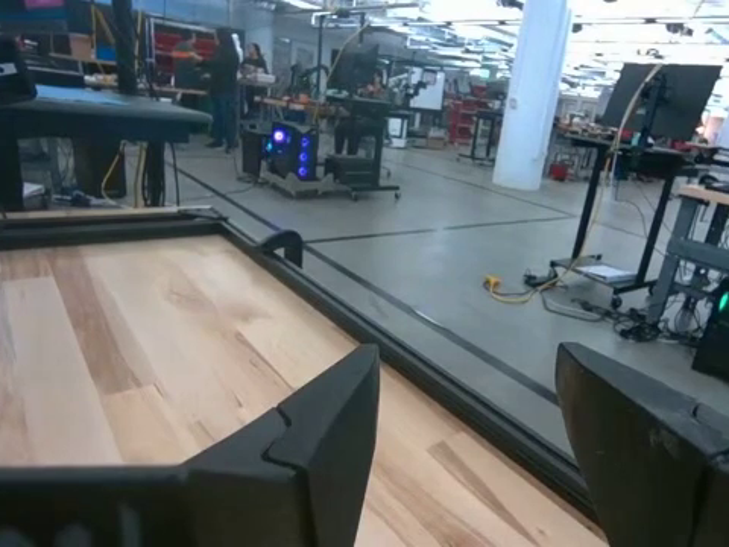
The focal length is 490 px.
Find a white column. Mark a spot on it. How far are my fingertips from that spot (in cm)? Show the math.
Where the fingertips would meet: at (467, 359), depth ≈ 10.9 cm
White column: at (545, 28), depth ≈ 499.1 cm
Forward = object depth - fingertip depth = 499.1 - 10.9 = 488.2 cm
Right of the fingertips ≈ 127.4 cm
Down from the fingertips ≈ -253.8 cm
Straight-line distance = sqrt(forward^2 + right^2 + down^2) = sqrt(488.2^2 + 127.4^2 + (-253.8)^2) = 564.8 cm
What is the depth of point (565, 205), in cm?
603.3
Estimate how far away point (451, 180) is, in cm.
640.7
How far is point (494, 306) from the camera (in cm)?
314.6
